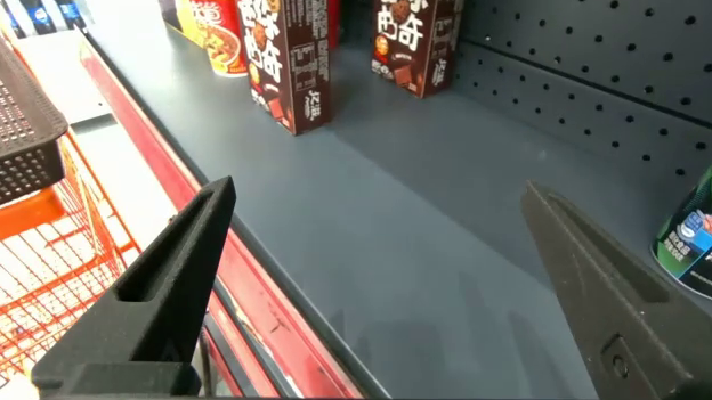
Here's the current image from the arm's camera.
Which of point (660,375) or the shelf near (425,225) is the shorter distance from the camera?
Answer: point (660,375)
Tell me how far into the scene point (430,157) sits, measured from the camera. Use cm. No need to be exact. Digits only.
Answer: 34
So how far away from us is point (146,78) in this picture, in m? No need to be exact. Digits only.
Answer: 0.46
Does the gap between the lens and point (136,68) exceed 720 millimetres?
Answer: No.
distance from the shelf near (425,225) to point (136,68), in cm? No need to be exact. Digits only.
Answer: 43
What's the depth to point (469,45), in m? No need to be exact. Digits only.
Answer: 0.44
